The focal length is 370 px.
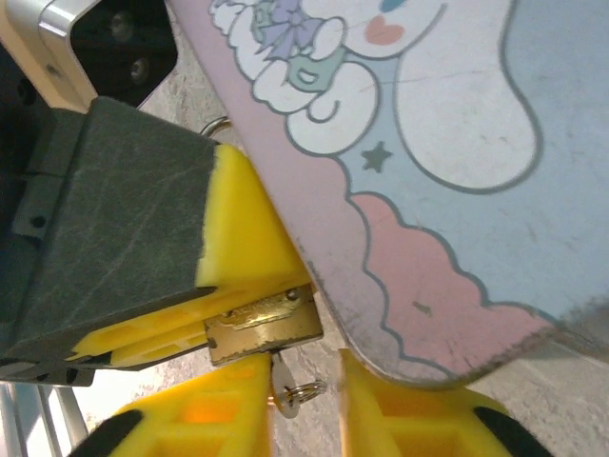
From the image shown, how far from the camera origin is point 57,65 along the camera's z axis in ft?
0.334

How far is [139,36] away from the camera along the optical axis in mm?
115

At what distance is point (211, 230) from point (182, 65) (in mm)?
217

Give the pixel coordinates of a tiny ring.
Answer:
[309, 390]

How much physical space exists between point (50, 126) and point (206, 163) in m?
0.041

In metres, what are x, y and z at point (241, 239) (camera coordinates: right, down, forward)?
(-0.014, 0.002, 0.078)

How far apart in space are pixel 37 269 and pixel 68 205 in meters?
0.014

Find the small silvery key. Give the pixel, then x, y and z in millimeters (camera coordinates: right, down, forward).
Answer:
[285, 383], at (-5, 37, 89)

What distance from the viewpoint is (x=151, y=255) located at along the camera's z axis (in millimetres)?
74

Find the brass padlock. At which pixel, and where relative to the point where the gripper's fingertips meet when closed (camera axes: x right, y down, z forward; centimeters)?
(265, 328), offset (-1.1, -1.2, -0.7)

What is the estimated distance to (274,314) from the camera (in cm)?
8.8

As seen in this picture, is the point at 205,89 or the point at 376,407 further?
the point at 205,89

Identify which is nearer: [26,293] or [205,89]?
[26,293]

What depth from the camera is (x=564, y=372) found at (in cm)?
10.7

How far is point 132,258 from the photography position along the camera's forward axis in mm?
74

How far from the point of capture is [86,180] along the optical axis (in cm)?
7.9

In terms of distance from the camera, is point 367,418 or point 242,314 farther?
point 242,314

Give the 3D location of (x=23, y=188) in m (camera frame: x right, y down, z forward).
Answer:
(-0.063, -0.009, 0.082)

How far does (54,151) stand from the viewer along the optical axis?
8.6 cm

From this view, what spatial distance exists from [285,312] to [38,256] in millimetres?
53
